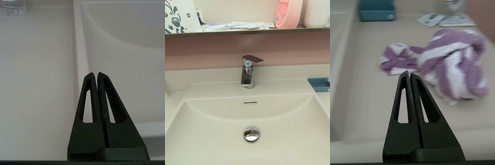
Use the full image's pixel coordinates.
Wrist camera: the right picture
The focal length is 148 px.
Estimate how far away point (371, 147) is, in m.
0.207
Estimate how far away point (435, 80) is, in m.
0.272
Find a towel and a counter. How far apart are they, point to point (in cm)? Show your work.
Towel: at (447, 61), depth ~ 24.3 cm
Counter: at (372, 91), depth ~ 28.6 cm
Difference across the image ~ 14.3 cm
Depth difference = 28.6 - 24.3 = 4.3 cm
Straight-line distance = sqrt(difference across the image**2 + depth difference**2) = sqrt(14.3**2 + 4.3**2) = 14.9 cm
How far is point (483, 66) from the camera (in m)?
0.342
